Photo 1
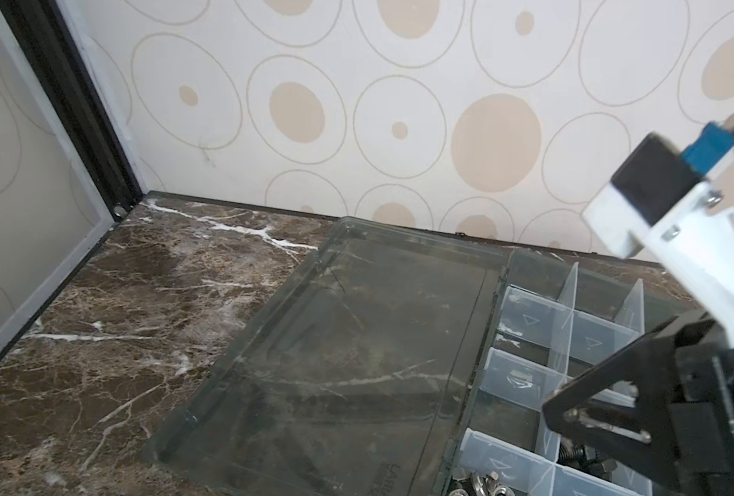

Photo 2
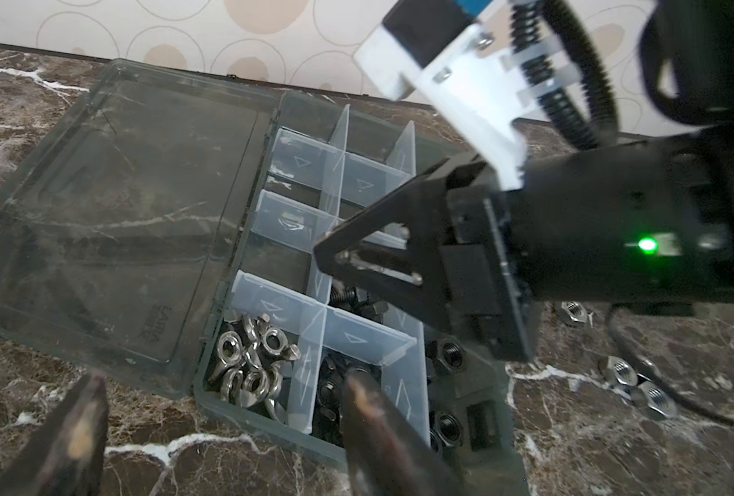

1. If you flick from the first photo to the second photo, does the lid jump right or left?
left
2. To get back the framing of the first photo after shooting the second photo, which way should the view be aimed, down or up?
up
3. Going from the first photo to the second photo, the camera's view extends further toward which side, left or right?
right
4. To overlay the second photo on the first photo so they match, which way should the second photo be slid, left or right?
right
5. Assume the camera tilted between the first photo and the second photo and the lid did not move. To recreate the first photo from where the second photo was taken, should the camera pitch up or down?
up
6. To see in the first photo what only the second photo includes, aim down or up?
down
